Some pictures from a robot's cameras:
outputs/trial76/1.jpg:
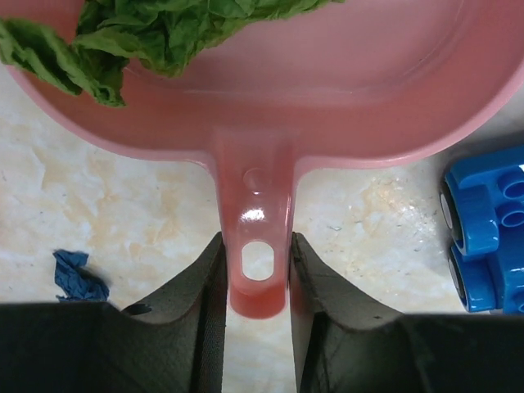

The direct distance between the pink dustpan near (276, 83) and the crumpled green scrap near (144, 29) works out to 0.047 meters.
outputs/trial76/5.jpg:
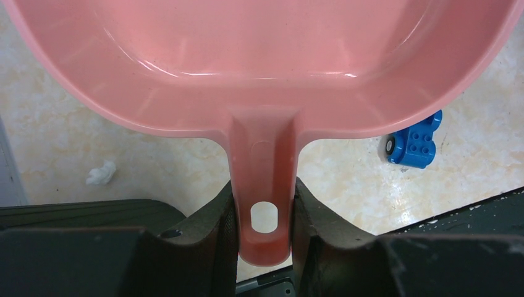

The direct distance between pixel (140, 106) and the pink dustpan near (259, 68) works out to 0.050 meters.
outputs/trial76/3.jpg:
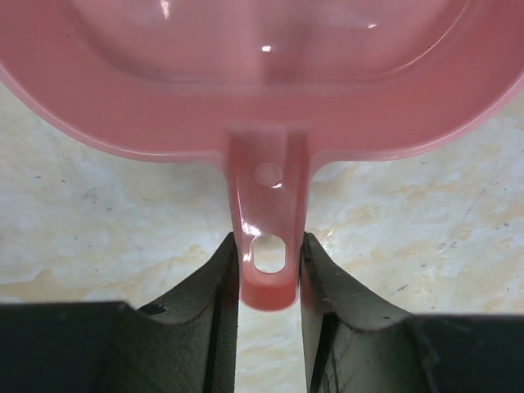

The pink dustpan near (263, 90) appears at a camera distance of 0.122 meters.
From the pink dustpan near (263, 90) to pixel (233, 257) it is 0.058 meters.
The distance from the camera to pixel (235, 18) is 0.112 meters.
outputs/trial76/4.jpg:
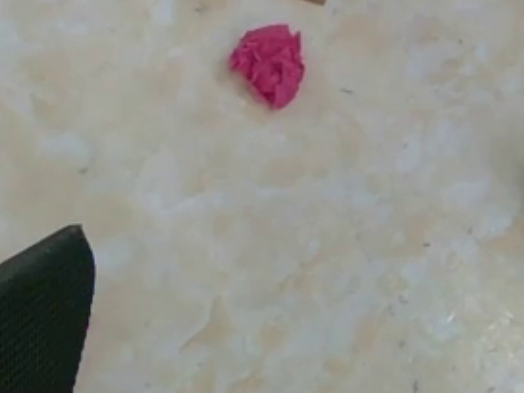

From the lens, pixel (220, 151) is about 0.394 meters away.
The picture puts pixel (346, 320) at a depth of 0.371 meters.
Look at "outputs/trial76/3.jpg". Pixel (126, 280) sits 0.177 meters from the camera.
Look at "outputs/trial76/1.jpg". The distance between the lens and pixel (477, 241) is 0.132 meters.
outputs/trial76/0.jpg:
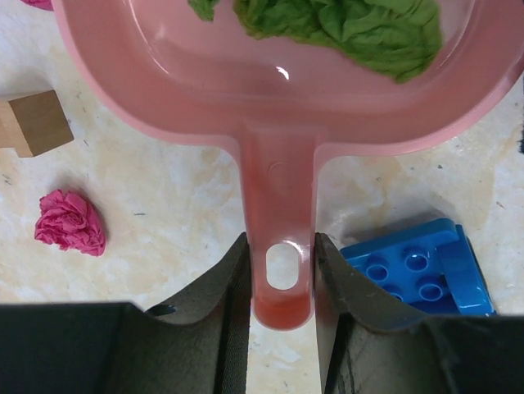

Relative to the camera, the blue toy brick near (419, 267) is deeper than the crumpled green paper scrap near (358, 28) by 0.025 meters.
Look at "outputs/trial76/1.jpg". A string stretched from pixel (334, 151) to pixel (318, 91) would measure 0.031 meters.
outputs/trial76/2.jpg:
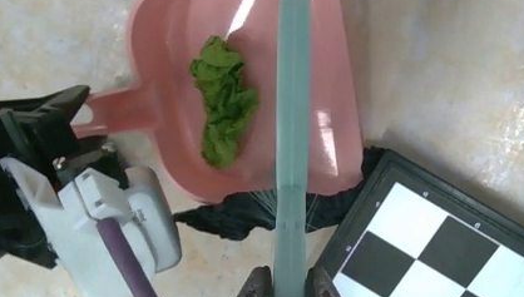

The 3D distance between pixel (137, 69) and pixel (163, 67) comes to 0.020 meters.
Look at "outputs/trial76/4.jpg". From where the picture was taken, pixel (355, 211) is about 0.386 meters away.
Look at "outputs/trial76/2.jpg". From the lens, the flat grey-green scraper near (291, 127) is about 0.157 meters away.
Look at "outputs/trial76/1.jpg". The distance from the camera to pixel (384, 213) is 0.168 meters.
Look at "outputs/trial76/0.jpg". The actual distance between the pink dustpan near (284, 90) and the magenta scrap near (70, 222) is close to 0.131 meters.
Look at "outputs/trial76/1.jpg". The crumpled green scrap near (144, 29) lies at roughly 0.095 meters from the camera.
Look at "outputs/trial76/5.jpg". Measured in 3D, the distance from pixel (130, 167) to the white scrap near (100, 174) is 0.040 meters.
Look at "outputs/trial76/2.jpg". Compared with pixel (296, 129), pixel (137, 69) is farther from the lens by 0.182 meters.
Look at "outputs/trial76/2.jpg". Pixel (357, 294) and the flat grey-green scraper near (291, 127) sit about 0.216 meters from each other.
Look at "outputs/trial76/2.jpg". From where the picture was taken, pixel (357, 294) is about 0.341 meters away.
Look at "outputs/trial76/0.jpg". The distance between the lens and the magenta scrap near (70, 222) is 0.187 meters.
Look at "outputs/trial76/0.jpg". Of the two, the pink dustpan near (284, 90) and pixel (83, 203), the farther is pixel (83, 203).
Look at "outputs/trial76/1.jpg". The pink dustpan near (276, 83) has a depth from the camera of 0.124 meters.
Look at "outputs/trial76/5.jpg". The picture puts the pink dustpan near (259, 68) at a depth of 0.112 meters.
